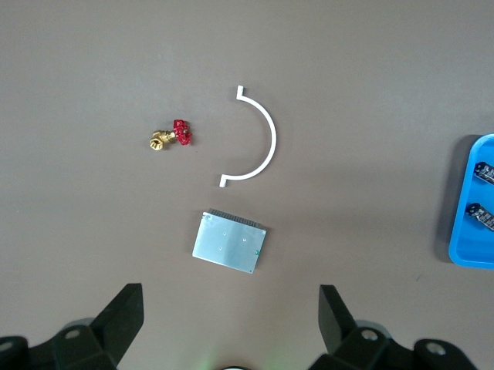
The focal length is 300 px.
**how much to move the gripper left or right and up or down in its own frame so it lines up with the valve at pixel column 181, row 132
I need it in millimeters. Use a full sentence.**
Aligning the claw with the valve at pixel column 181, row 132 in the end effector's frame takes 118mm to the left and 130mm up.

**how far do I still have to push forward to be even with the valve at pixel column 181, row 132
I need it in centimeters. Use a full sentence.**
The along-axis distance from the fingertips to the valve at pixel column 181, row 132 works out to 40.6cm.

